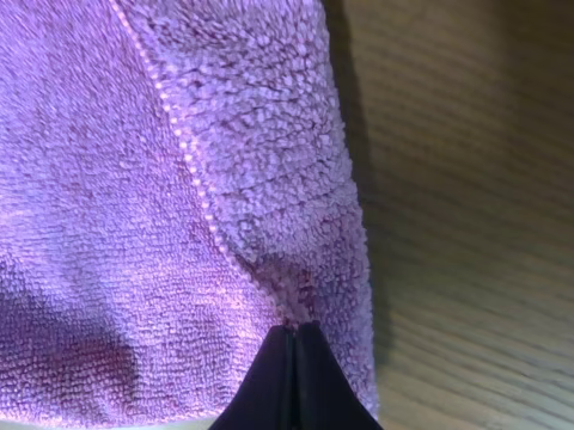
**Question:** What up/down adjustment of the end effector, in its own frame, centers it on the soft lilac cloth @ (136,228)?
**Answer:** 2.4 cm up

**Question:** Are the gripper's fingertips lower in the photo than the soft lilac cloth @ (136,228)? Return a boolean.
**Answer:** true

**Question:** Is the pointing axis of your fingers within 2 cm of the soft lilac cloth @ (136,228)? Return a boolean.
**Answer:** false

